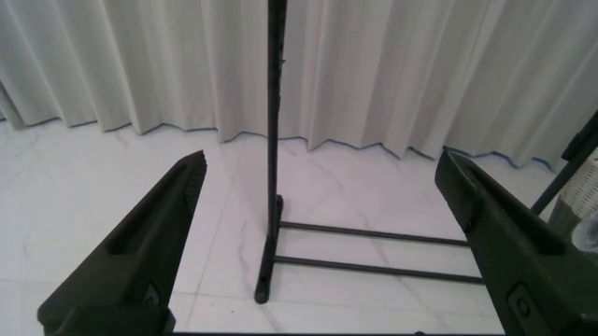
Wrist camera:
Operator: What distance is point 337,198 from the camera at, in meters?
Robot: 1.198 m
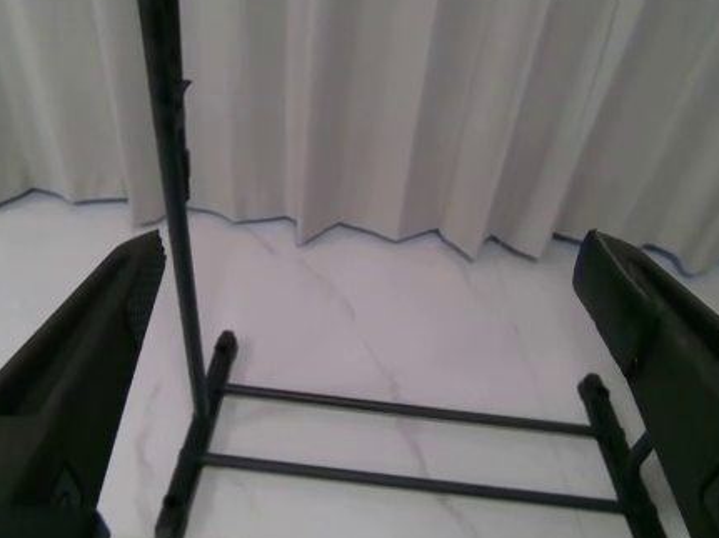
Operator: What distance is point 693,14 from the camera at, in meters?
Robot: 1.089 m
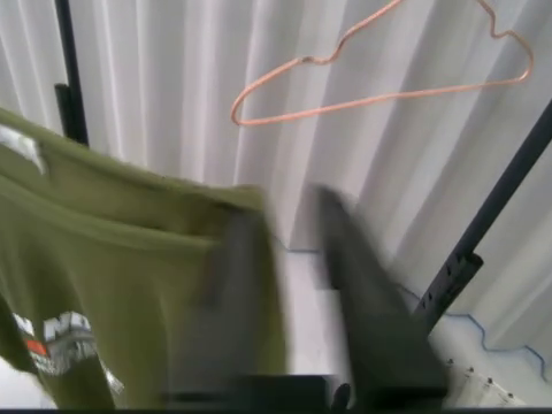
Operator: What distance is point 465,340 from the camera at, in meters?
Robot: 1.330 m
